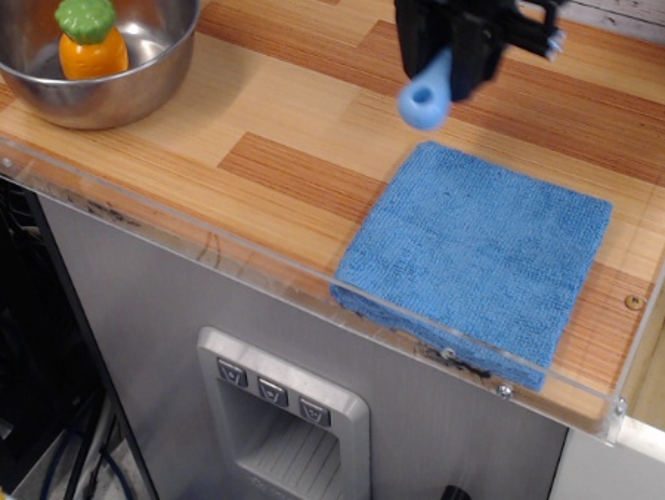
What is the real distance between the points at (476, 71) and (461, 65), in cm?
0.7
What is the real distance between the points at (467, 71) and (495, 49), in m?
0.02
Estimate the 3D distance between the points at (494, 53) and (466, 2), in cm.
3.2
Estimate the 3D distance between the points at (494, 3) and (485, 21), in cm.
0.9
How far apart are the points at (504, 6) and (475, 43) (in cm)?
2.0
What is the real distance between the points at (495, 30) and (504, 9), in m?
0.01
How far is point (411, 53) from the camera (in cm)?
41.7
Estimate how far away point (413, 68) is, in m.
0.42
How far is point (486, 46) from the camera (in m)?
0.39
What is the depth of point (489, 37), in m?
0.39
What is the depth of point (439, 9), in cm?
40.4
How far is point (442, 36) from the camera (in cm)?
42.9
